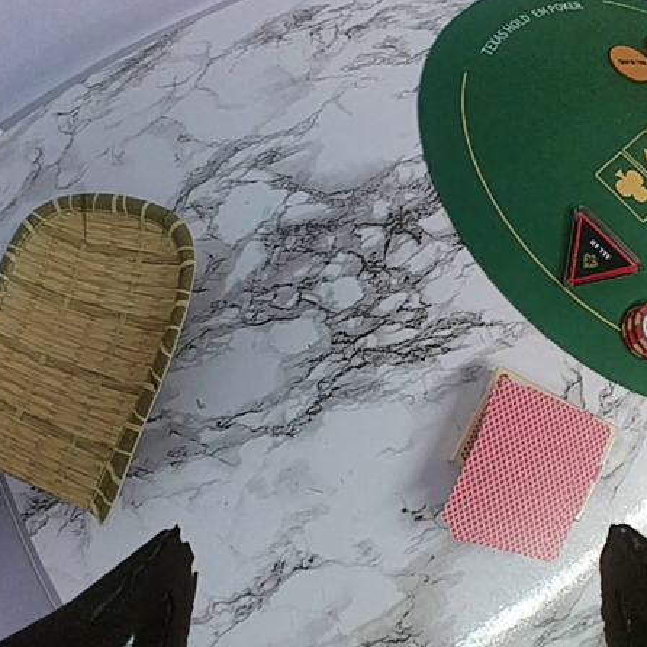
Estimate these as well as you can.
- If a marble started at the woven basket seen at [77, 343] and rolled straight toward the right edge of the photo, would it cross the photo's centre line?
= yes
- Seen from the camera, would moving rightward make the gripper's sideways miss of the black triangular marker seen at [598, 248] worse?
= no
